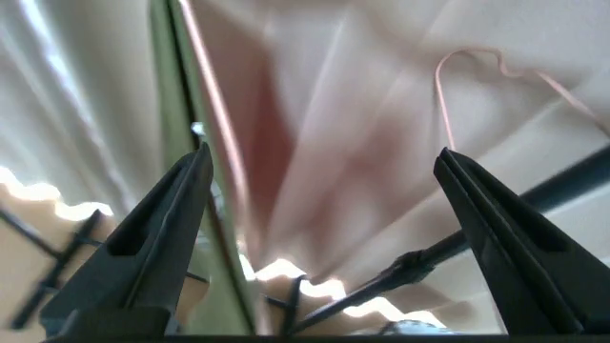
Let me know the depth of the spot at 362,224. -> From where the picture was taken, the spot at 362,224 is about 66.2 cm away.
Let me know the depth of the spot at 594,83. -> From where the picture was taken, the spot at 594,83 is about 31.6 cm away.
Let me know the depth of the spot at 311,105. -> From where the picture was taken, the spot at 311,105 is about 42.3 cm away.
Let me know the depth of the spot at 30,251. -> From where the picture was taken, the spot at 30,251 is about 91.9 cm away.
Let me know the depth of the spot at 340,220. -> From where the picture was taken, the spot at 340,220 is about 67.1 cm away.
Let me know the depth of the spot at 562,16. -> From where the picture was taken, the spot at 562,16 is about 27.1 cm away.
